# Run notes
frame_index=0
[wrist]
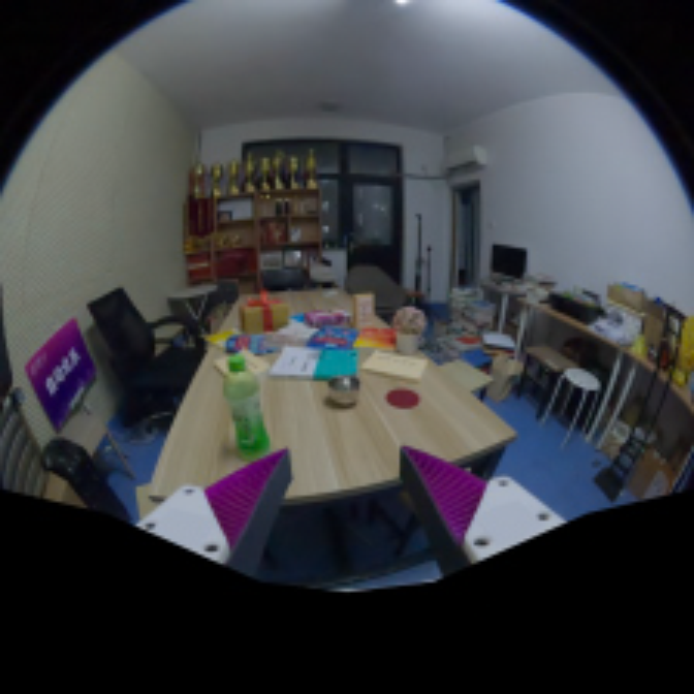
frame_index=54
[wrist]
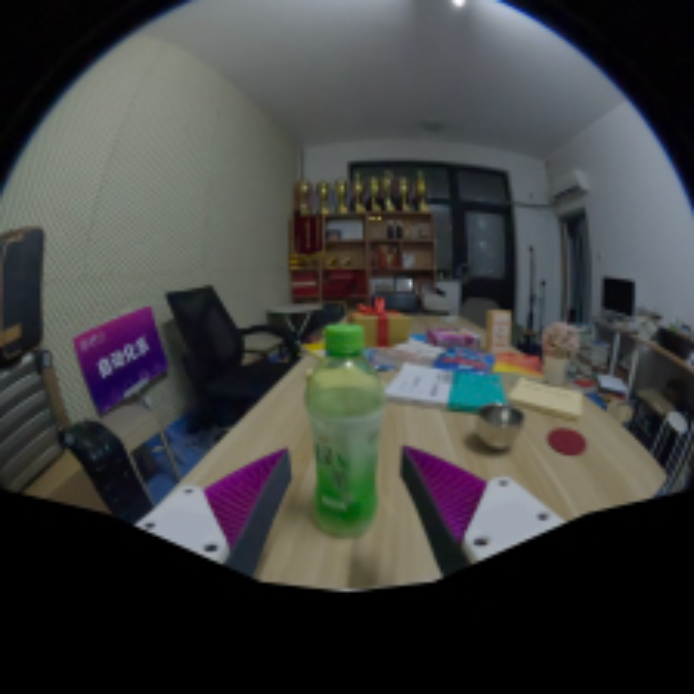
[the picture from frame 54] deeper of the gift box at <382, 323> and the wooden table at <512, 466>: the gift box
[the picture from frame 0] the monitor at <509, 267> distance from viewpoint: 8.0 ft
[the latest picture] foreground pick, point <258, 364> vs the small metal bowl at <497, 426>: the small metal bowl at <497, 426>
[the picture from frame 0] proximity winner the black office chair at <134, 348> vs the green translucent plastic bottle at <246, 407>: the green translucent plastic bottle
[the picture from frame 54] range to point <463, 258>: 10.4 ft
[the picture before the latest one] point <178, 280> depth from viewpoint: 8.7 ft
